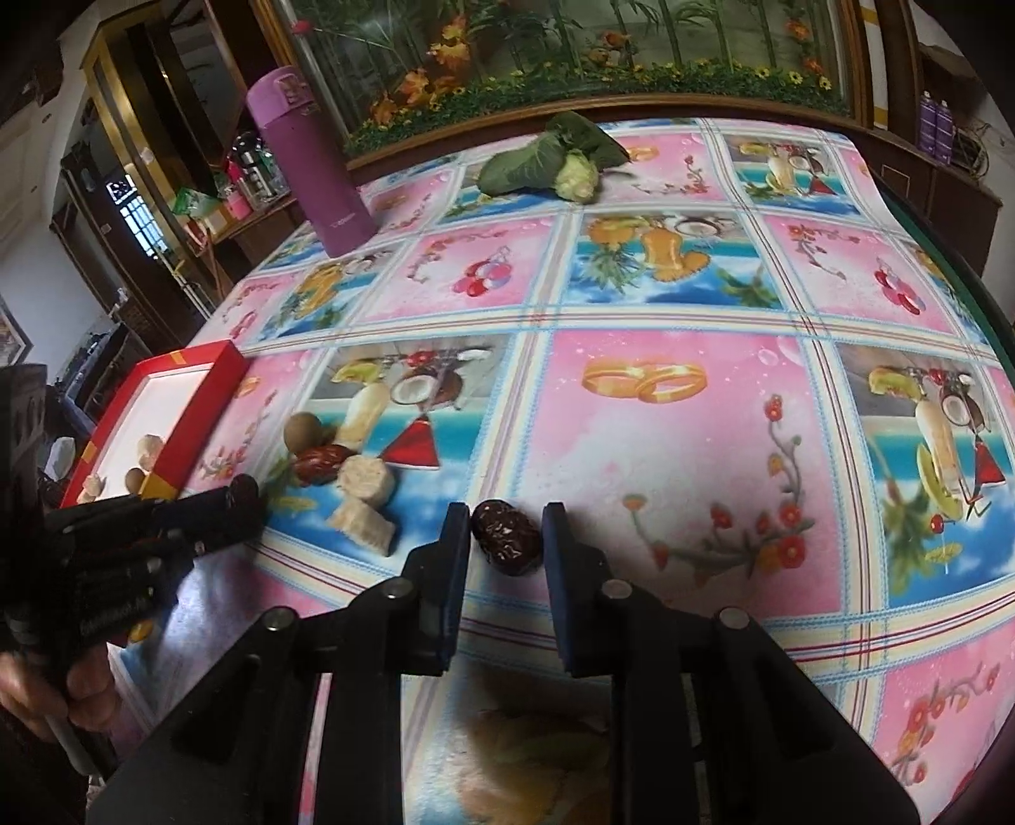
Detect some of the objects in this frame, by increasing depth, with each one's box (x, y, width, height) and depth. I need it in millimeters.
reddish brown date: [293, 444, 60, 42]; 160 mm
brown round nut: [283, 412, 42, 44]; 168 mm
purple thermos bottle: [247, 66, 130, 192]; 240 mm
green leafy vegetable: [477, 133, 90, 64]; 279 mm

